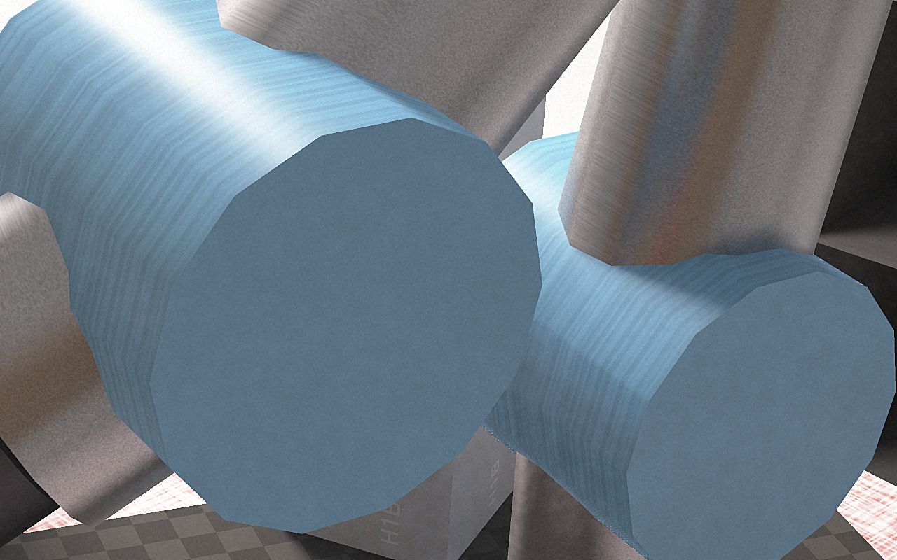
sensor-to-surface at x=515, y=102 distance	61.5 cm.
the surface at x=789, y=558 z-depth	102.3 cm.
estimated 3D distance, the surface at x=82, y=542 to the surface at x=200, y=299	47.8 cm.
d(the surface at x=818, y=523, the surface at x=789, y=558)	23.8 cm.
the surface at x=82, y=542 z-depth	100.3 cm.
